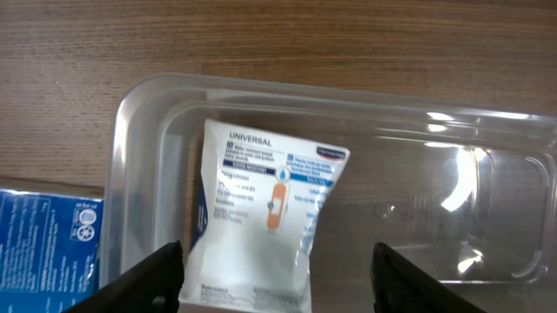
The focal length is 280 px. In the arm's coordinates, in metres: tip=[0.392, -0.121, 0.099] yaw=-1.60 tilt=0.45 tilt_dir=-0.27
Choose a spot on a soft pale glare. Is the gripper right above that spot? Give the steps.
Soft pale glare: pixel (439, 116)
Where the gripper would land: (263, 213)
Error right in the image: about 0.140 m
Error up in the image: about 0.065 m
Image right, in the arm's axes = (cos(yaw), sin(yaw)) = (cos(-1.60), sin(-1.60)) = (-0.029, -1.000)
Image up, in the arm's axes = (-sin(yaw), cos(yaw)) = (1.000, -0.029)
Move = error right * image right + error up * image up = 0.140 * (-0.029, -1.000) + 0.065 * (1.000, -0.029) = (0.061, -0.142) m
Goal = tip + move = (0.392, -0.121) + (0.061, -0.142) = (0.453, -0.263) m
Length of the move = sqrt(0.061^2 + (-0.142)^2) = 0.155 m
Lined up (within 0.02 m)? 0.155 >= 0.02, so no
